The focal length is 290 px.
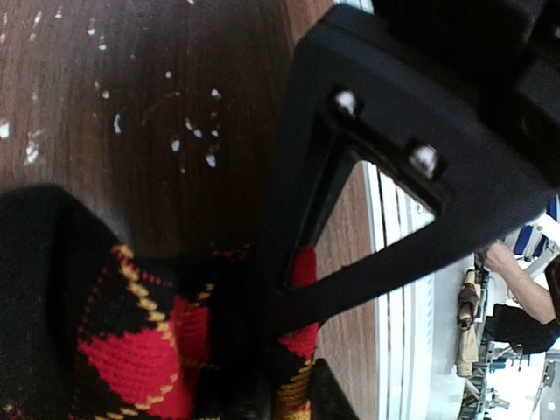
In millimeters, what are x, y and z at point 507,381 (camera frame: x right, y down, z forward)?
(2202, 1637, 2078)

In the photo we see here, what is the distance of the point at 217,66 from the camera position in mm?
91

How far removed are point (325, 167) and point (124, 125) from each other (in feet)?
0.18

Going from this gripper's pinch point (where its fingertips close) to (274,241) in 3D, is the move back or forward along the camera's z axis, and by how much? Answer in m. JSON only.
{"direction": "back", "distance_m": 0.017}

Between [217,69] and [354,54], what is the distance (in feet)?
0.19

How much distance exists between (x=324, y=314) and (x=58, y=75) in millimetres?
91

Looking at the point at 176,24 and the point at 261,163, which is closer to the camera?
the point at 176,24

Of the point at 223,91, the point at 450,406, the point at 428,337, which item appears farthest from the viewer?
the point at 450,406

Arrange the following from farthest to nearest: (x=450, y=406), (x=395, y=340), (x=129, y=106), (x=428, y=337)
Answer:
(x=450, y=406) → (x=428, y=337) → (x=395, y=340) → (x=129, y=106)

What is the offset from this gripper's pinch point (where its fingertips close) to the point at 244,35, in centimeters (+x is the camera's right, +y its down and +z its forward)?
(-1.8, -12.6, 0.8)

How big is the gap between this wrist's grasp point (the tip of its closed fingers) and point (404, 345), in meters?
0.16

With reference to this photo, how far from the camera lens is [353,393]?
0.15 metres

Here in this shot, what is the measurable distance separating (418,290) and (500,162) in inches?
8.34

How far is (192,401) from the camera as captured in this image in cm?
6.7

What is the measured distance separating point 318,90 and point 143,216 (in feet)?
0.18

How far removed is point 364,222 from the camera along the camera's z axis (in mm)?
164

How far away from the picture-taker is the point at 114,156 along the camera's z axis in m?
0.07

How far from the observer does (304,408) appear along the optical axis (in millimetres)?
75

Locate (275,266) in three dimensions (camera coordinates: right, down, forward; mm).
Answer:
(-3, 13, 77)

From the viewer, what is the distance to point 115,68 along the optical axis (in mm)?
65

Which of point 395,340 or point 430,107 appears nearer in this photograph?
point 430,107

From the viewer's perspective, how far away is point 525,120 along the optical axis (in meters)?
0.04

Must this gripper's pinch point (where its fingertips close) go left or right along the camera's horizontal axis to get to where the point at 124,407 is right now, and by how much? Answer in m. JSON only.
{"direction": "left", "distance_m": 0.035}

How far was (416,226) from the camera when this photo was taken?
226 millimetres

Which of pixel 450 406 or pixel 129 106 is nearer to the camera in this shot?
pixel 129 106

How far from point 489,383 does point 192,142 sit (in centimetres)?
341.5

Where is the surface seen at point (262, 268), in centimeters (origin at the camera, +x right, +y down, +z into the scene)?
(-0.7, 1.3, 7.9)
